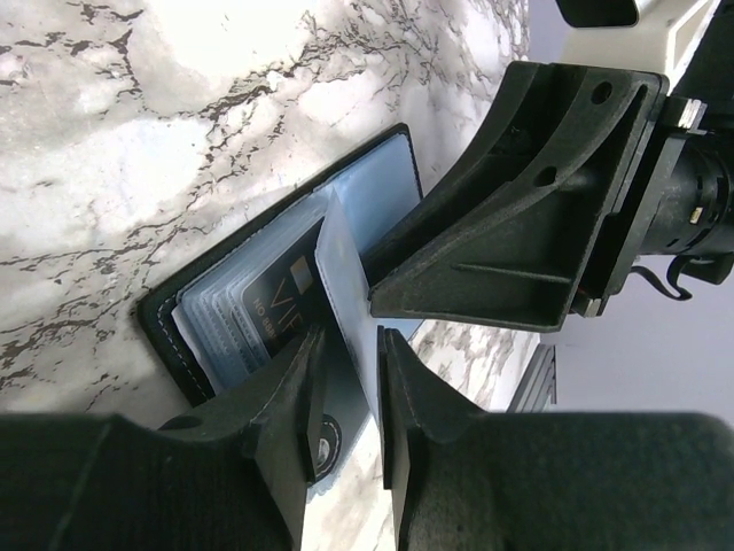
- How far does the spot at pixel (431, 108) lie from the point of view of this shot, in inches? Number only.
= 10.3
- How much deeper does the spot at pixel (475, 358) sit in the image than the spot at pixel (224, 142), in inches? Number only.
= 8.4
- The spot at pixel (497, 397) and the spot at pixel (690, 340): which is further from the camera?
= spot at pixel (690, 340)
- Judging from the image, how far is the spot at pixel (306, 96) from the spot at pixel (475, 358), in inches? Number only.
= 9.8
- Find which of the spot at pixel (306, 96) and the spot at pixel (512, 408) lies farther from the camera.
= spot at pixel (512, 408)
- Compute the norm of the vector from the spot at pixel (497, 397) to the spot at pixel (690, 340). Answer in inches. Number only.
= 10.1
